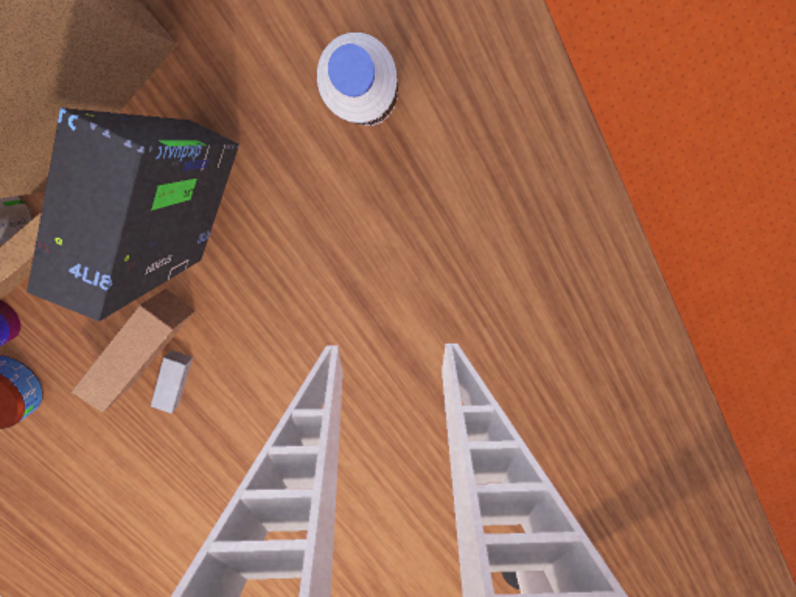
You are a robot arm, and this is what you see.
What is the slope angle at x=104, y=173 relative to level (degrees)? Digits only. 0
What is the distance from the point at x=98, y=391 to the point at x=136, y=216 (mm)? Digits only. 272
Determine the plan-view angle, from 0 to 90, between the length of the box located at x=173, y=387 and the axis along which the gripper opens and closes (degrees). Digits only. 66
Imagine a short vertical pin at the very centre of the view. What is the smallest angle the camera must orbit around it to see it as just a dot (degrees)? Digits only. 21
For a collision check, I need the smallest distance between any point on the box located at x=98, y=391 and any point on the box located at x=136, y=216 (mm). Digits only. 49
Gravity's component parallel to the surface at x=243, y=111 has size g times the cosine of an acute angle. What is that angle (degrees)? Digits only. 90
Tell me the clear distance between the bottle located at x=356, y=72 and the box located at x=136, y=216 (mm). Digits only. 104
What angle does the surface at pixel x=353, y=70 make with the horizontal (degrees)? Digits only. 0
